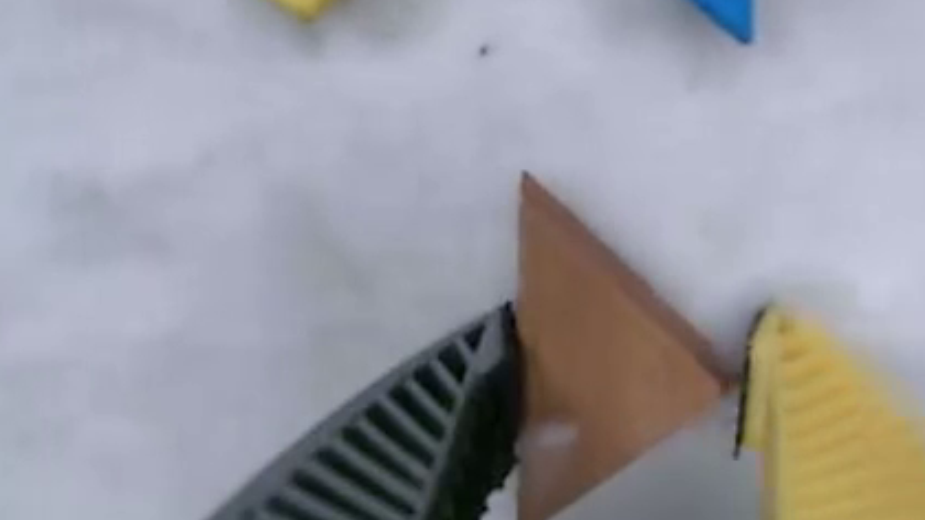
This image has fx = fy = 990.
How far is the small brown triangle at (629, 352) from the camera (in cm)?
11.9
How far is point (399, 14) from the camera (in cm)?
10.9
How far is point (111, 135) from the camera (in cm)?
11.7
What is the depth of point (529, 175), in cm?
11.5
